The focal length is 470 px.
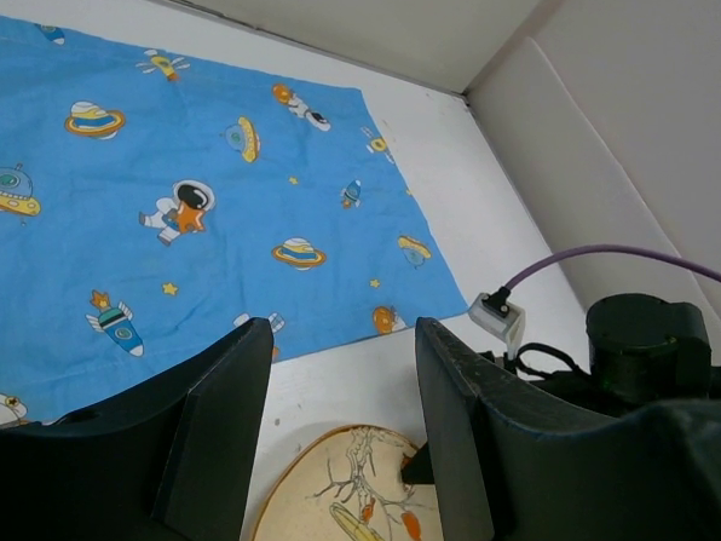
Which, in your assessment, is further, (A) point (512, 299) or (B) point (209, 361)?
(A) point (512, 299)

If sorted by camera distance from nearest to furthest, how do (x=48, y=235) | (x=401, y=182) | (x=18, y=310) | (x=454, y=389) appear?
(x=454, y=389) → (x=18, y=310) → (x=48, y=235) → (x=401, y=182)

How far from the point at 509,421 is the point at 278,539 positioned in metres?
0.315

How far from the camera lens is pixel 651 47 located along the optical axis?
0.712 meters

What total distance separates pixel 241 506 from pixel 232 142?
0.435 meters

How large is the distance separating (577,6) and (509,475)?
94.3cm

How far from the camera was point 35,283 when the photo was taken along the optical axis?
31.5 centimetres

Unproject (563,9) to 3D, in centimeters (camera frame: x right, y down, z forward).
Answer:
(35.1, -45.3, 81.6)

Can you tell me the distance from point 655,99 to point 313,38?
524 millimetres

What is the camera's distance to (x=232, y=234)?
0.432 meters

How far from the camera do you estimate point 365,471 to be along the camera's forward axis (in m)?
0.386

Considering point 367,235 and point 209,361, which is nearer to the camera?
point 209,361

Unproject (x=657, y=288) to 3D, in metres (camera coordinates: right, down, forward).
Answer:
(0.453, 0.028, 0.717)

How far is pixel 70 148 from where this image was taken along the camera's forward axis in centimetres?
37.9

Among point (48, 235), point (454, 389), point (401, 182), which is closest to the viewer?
point (454, 389)

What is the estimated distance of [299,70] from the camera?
2.099 feet

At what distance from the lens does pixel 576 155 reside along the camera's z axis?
80.6 centimetres

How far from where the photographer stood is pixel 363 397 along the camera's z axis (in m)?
0.426

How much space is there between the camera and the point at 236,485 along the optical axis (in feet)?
0.360

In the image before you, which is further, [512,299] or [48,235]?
[512,299]

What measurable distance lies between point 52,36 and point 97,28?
2.04 inches

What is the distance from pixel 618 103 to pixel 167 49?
666mm

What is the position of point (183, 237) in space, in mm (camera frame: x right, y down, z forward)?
(-150, -28, 399)
